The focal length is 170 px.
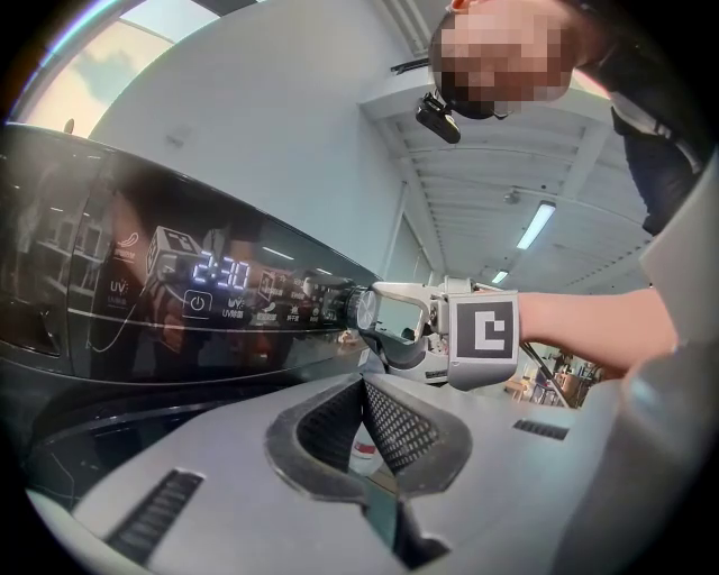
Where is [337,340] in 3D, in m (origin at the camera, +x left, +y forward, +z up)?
(0.029, 0.228, -0.071)

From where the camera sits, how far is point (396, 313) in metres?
3.306

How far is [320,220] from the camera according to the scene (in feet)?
3.630

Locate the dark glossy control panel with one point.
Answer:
[136,302]

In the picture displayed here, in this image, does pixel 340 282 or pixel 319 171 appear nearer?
pixel 340 282

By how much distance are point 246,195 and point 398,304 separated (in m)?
3.010

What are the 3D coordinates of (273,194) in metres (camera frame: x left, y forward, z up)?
(0.461, 0.793, 0.515)

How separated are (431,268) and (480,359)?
5.547 meters

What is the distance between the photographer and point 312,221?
105.4cm

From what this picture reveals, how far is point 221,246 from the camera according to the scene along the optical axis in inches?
3.81

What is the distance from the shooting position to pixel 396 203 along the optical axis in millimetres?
1967

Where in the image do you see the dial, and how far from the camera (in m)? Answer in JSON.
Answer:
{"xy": [356, 306], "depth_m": 0.221}

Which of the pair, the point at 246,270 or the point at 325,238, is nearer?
the point at 246,270

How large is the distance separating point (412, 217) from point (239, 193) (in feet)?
8.830

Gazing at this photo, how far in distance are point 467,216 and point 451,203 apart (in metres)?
0.429

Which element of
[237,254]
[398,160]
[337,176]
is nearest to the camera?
[237,254]

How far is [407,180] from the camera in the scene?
6.557 feet

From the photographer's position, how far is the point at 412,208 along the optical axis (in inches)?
99.52

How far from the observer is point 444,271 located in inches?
208.50
